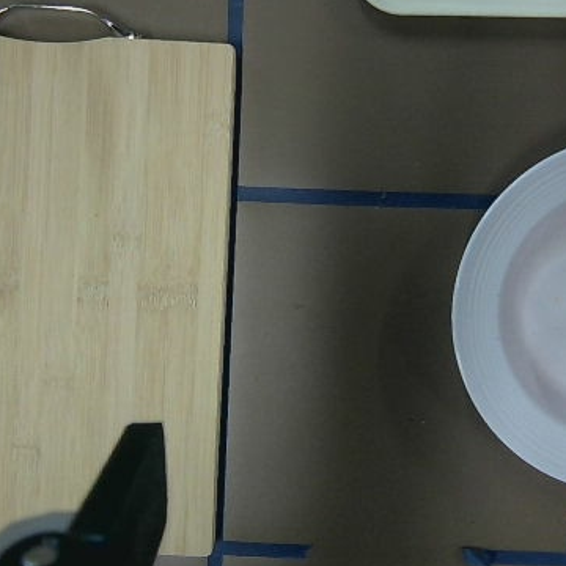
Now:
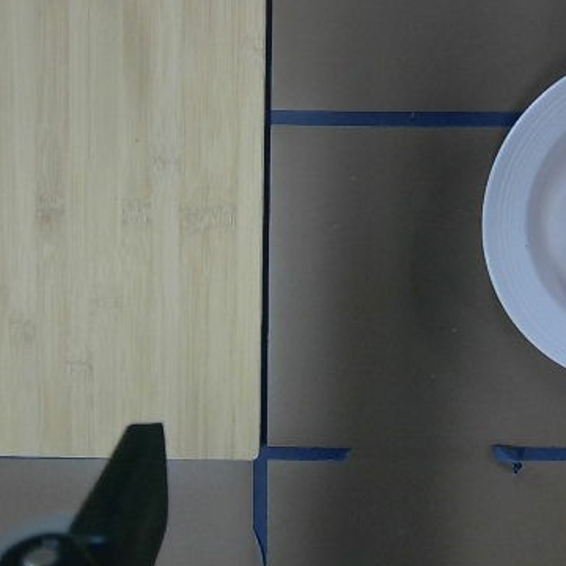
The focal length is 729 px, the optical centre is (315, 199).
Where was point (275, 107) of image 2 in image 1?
[242, 183]
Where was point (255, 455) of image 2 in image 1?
[209, 551]
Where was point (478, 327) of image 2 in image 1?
[449, 420]
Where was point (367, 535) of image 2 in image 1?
out of view
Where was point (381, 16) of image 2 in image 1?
[352, 93]
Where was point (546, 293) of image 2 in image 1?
[519, 387]
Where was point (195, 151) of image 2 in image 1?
[156, 227]
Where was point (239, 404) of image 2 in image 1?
[194, 496]
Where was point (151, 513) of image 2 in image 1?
on the gripper
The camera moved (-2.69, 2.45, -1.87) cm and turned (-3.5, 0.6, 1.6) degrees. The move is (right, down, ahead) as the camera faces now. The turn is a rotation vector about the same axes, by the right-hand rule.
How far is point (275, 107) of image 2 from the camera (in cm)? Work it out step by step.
Same point in image 1: (242, 183)
Lens distortion: small
Without the rotation = (242, 183) rotated by (3.5, -0.6, -1.6) degrees = (233, 140)
Shift in x = 233 - 275 = -42 px
Pixels from centre = 233 - 315 = -82 px
Depth = (focal length * move right - pixels from centre * move ahead) / shift = (729 * (-2.69) - (-82) * (-1.87)) / (-42) = (-1961.01 - 153.34) / (-42) = -2114.35 / (-42) = 50.3 cm
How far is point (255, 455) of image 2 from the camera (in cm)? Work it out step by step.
Same point in image 1: (209, 551)
Lens distortion: small
Without the rotation = (209, 551) rotated by (3.5, -0.6, -1.6) degrees = (213, 501)
Shift in y = 501 - 455 = 46 px
Pixels from centre = 501 - 199 = 302 px
Depth = (focal length * move down - pixels from centre * move ahead) / shift = (729 * 2.45 - 302 * (-1.87)) / 46 = (1786.05 - (-564.74)) / 46 = 2350.79 / 46 = 51.1 cm
